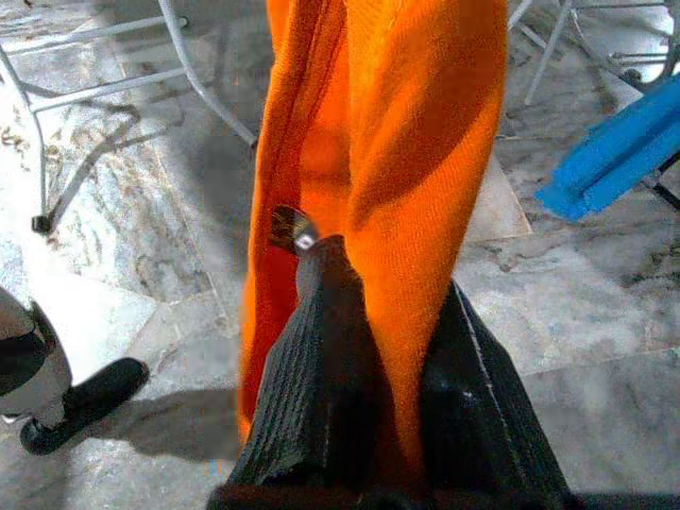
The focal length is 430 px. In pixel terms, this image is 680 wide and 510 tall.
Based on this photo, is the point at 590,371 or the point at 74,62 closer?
the point at 590,371

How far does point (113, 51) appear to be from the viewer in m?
1.174

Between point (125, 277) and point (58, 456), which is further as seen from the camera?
point (125, 277)

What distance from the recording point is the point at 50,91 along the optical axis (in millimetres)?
1081

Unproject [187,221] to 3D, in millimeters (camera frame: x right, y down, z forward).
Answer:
(-325, -62, 912)

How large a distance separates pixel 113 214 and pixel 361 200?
0.978m

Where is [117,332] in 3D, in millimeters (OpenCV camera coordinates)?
(-406, 148, 779)

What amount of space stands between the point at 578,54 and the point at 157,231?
4.359 ft

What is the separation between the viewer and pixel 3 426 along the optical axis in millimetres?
686

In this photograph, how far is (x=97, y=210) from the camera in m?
0.909

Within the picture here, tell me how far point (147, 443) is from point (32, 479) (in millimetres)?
166

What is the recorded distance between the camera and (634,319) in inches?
34.51

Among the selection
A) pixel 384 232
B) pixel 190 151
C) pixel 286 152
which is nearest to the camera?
pixel 384 232

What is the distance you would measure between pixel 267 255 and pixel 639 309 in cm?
101.2

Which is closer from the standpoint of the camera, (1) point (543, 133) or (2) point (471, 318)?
(2) point (471, 318)

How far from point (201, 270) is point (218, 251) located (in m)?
0.053

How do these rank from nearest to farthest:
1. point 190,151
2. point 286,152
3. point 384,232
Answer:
point 384,232 < point 286,152 < point 190,151

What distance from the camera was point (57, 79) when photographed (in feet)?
3.634

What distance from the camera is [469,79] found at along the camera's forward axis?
5.6 centimetres

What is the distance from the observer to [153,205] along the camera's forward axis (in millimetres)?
927

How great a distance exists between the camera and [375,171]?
0.061 m

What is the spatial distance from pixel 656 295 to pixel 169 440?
0.992m

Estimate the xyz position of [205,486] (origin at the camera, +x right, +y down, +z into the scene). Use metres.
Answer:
(-0.209, 0.365, 0.663)
